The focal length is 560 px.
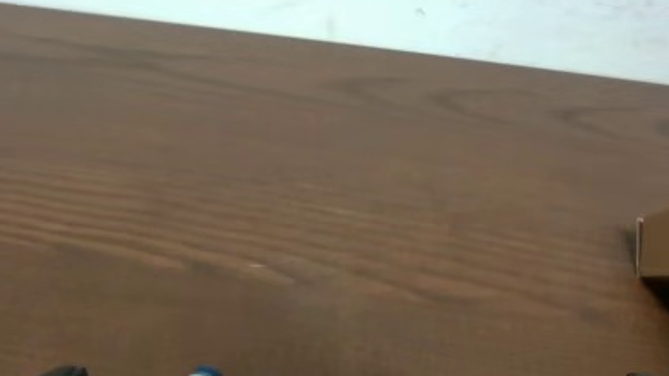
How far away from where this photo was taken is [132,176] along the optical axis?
15.07 inches

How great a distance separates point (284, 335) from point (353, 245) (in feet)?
0.27

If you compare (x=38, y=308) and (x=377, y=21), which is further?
(x=377, y=21)

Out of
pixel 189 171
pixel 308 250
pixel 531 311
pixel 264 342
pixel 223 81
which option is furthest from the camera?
pixel 223 81

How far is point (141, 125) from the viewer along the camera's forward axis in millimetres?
436

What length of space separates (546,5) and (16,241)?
0.49 metres

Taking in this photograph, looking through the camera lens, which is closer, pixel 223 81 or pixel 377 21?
pixel 223 81

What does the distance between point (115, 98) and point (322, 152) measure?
0.18 meters

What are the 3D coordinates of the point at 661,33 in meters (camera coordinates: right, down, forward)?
(0.322, -0.153, 0.539)

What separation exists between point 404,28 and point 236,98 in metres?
0.20

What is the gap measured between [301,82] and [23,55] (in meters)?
0.26

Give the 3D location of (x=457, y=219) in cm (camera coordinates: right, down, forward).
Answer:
(8.3, 2.1, 37.0)

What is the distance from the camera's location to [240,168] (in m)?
0.40

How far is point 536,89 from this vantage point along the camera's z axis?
533mm

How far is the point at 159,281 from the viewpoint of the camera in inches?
12.11

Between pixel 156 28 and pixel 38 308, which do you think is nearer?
pixel 38 308

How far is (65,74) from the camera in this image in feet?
1.62

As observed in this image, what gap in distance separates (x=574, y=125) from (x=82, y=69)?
43.9cm

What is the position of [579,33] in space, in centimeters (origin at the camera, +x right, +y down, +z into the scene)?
(24.4, -15.4, 54.9)

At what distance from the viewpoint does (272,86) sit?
0.51 meters

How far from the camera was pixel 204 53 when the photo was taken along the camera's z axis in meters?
0.55

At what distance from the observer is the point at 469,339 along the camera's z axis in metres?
0.29

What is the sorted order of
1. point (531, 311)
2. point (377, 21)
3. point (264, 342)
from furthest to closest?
point (377, 21)
point (531, 311)
point (264, 342)
